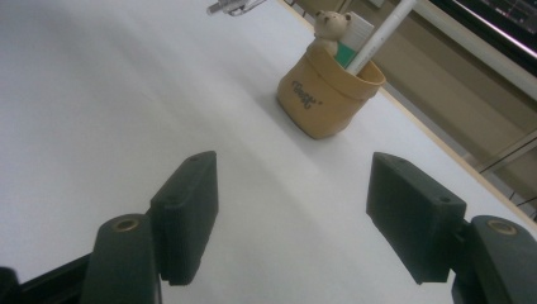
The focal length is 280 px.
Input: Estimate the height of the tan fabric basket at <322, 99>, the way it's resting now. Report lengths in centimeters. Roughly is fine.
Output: 8 centimetres
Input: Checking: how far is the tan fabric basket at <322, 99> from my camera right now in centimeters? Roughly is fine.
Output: 25 centimetres
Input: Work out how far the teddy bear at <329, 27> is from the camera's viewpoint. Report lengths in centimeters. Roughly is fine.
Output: 24 centimetres
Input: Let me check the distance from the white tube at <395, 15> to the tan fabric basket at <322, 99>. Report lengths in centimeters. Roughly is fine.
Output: 11 centimetres
